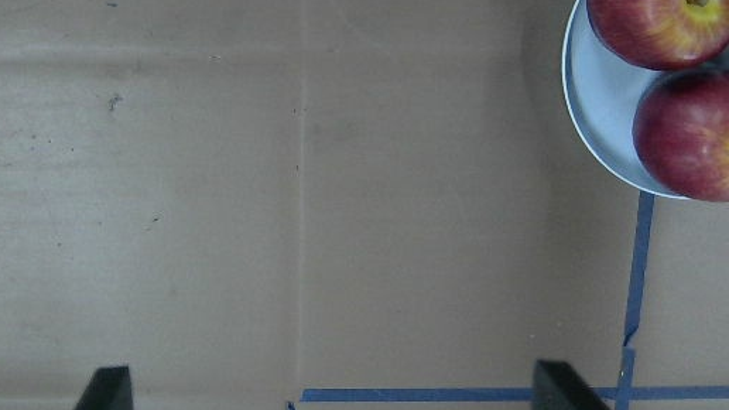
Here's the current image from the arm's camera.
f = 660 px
Which side of the image is free of the plate located at (x=605, y=86), right or left?

left

Where would you grab the plate located at (x=605, y=86), its left or right side, to pull it in toward the middle of the image?

left

